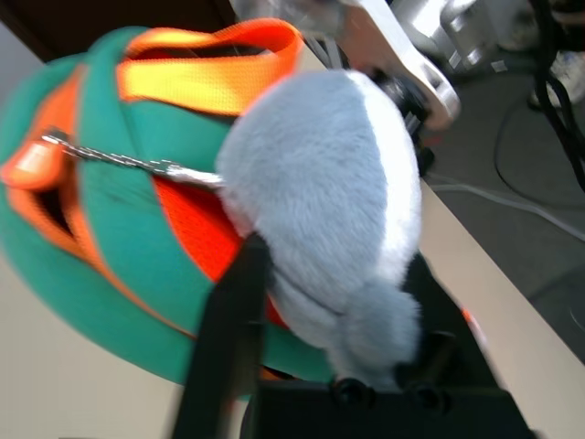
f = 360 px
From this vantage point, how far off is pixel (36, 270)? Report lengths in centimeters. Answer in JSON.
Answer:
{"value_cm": 12.9}
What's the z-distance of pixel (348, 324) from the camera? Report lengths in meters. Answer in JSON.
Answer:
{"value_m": 0.094}
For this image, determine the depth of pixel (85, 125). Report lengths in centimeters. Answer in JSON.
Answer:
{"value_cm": 12.3}
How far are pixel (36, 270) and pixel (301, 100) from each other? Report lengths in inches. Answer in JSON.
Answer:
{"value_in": 4.4}
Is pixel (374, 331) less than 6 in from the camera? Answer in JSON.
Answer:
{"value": true}
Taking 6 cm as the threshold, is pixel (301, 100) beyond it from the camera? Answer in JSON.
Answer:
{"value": true}
